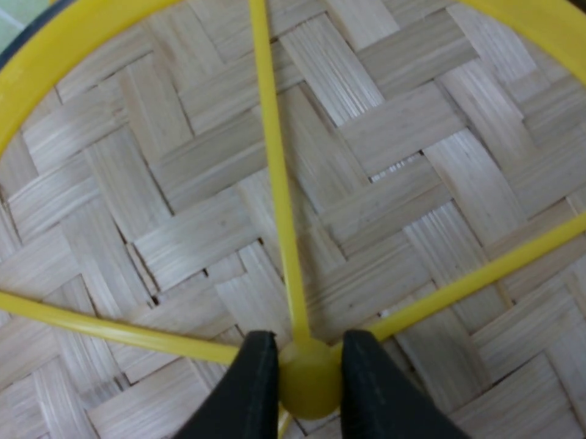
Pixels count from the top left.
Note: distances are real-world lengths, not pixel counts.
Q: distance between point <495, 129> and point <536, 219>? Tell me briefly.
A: Best guess: 2.3 cm.
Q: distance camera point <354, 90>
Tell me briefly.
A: Roughly 13.7 cm.
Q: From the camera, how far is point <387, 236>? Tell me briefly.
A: Depth: 13.0 cm.
